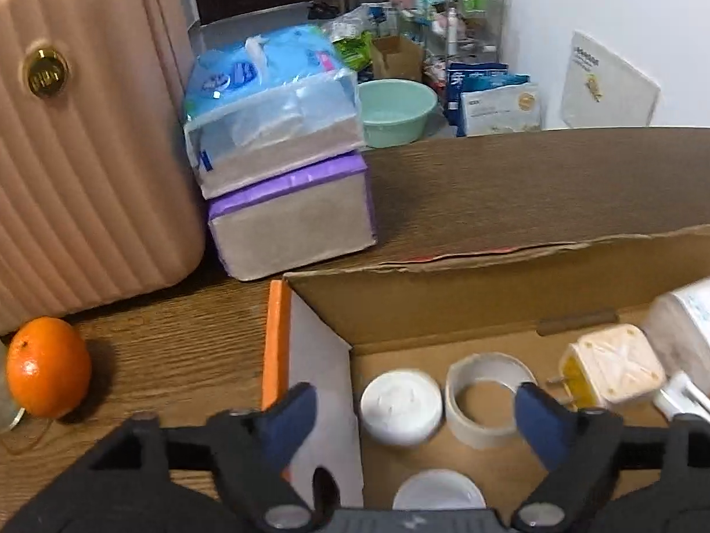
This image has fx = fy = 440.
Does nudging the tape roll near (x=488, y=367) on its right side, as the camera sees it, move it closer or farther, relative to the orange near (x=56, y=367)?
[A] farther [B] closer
[B] closer
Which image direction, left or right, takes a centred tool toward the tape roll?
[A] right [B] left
[A] right
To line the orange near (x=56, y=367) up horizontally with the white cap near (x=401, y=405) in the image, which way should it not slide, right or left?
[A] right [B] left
[B] left
